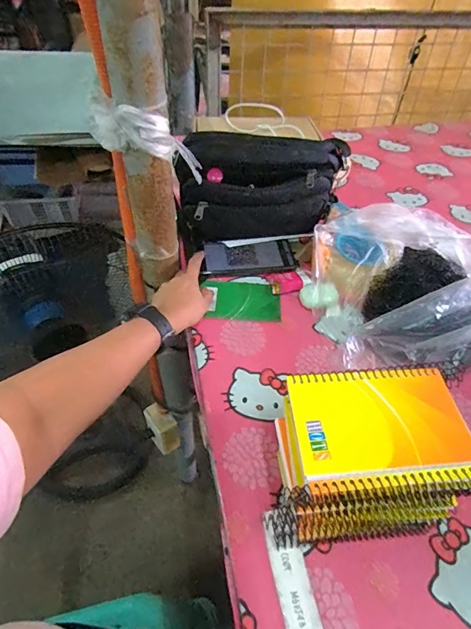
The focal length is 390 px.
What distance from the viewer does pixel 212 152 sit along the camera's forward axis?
0.567m

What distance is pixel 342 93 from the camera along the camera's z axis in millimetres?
1035

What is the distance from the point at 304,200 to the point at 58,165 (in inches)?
47.01

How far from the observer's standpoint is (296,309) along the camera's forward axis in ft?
1.931

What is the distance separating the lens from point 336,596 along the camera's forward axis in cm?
35.0

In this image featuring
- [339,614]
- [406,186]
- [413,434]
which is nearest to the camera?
[413,434]

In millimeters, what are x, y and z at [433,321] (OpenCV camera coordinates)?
(254, 9, 499)

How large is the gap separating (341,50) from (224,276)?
2.421 ft

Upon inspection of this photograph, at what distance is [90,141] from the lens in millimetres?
1270

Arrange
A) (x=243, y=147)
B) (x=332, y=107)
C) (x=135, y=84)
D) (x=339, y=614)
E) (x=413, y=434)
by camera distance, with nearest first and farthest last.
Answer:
1. (x=413, y=434)
2. (x=339, y=614)
3. (x=135, y=84)
4. (x=243, y=147)
5. (x=332, y=107)

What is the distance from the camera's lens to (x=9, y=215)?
6.211ft

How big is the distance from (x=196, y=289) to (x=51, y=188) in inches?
56.19

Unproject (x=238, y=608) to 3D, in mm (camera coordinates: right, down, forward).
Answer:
(2, 261, 345)

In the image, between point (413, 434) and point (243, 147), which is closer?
point (413, 434)

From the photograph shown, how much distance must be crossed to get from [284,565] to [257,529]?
3.9cm

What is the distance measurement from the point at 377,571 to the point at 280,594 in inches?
3.72

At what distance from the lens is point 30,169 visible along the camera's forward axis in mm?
1473

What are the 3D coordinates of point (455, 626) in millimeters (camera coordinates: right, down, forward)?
(192, 271, 338)

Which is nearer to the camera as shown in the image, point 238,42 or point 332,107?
point 238,42

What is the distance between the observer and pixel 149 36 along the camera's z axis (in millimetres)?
368

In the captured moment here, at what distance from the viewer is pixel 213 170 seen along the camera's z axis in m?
0.575

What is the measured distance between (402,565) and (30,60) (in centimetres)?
214.7
